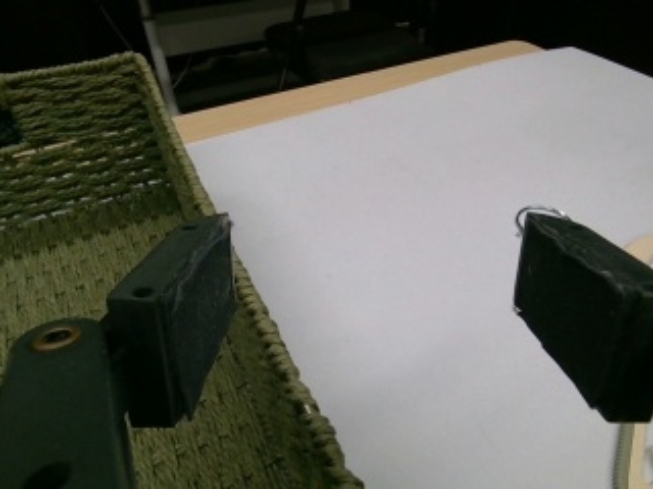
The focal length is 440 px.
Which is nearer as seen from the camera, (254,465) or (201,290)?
(201,290)

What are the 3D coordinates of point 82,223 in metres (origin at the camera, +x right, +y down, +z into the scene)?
(-0.195, -0.017, 0.364)

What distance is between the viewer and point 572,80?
1.871ft

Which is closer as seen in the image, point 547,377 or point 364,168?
point 547,377

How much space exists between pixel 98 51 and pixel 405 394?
182.9 cm

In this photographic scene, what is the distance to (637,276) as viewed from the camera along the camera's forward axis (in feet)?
0.234

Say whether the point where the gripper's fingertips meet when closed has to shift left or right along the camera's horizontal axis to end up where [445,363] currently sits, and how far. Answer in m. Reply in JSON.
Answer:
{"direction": "right", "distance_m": 0.059}

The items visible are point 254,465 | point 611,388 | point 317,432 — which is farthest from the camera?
point 254,465

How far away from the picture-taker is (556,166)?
1.406 feet

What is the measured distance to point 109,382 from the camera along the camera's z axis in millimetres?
62

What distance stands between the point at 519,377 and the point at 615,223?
0.636 ft

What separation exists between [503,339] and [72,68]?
345 millimetres

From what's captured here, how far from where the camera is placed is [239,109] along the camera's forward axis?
54.2cm

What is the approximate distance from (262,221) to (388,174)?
0.130 metres

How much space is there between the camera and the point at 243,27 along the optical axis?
1784mm

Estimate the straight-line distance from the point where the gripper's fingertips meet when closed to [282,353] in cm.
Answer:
5.3

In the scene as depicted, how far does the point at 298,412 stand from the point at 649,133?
0.533 metres

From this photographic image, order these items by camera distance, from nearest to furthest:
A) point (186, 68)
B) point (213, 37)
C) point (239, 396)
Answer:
point (239, 396) < point (213, 37) < point (186, 68)

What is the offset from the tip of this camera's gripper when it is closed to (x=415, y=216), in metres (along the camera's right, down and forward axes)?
(0.060, -0.026, 0.264)

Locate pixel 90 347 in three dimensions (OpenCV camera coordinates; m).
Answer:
(-0.035, 0.016, 0.068)

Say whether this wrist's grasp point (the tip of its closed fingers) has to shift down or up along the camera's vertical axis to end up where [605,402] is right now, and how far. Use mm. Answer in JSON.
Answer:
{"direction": "down", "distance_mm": 25}

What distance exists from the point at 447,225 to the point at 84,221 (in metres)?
0.296

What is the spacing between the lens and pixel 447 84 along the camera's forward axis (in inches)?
21.97

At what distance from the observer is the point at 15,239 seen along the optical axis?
0.351 meters

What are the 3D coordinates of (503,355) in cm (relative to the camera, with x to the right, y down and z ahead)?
(11.3, 7.1, 27.7)

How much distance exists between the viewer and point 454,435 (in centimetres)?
24.1
